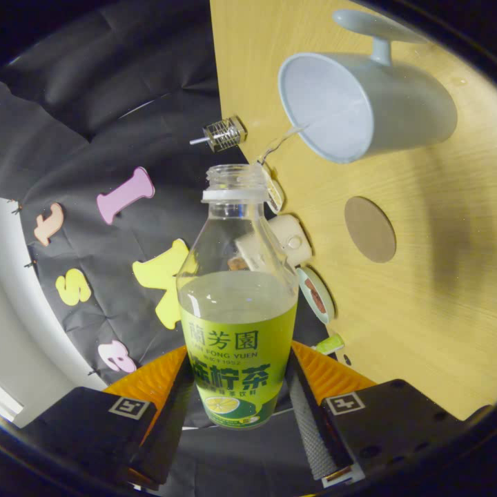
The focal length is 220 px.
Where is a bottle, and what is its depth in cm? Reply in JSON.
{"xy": [235, 280], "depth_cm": 8.8}
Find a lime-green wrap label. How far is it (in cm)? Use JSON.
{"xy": [237, 353], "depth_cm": 8.9}
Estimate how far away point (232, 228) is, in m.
0.095
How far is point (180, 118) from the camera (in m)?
0.733
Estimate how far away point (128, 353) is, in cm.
89.3
